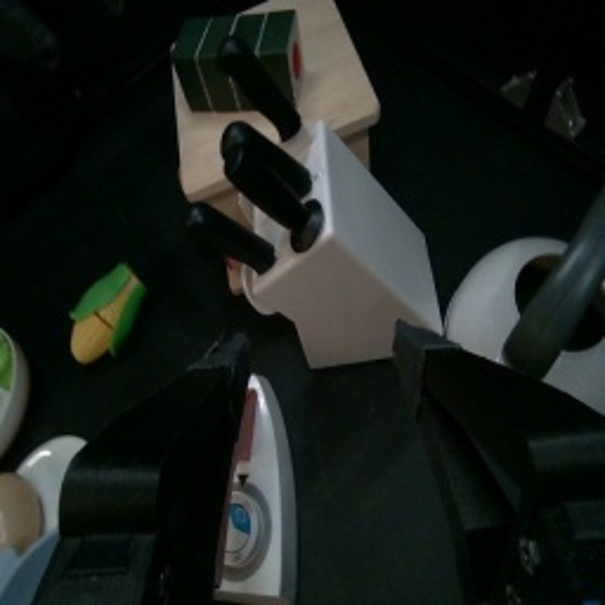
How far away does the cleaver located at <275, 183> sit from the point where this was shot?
7.3 inches.
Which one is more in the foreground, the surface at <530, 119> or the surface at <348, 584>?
The surface at <348, 584>.
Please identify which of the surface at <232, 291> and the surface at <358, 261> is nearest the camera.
The surface at <358, 261>.
